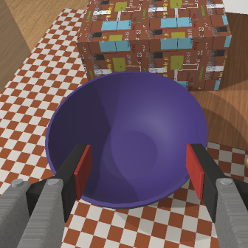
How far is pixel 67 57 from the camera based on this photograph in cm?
41.1

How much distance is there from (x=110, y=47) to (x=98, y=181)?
5.88 inches

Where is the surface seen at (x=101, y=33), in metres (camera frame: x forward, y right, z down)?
(0.292, -0.026, -0.103)

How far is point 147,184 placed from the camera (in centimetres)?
26.3

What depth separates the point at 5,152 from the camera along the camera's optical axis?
0.318 metres

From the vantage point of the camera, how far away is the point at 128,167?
0.279 m

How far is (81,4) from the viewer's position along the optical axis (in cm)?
181.9

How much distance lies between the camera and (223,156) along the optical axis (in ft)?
0.917

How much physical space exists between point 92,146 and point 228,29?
196mm

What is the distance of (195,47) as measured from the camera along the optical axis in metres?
0.279

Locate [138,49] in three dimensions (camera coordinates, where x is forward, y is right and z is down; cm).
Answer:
(28.9, 1.6, -8.5)

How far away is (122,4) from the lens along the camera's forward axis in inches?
12.70

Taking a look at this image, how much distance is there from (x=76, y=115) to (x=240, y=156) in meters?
0.187

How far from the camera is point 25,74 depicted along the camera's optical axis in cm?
40.0

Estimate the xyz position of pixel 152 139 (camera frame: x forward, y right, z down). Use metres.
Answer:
(0.297, 0.033, 0.018)
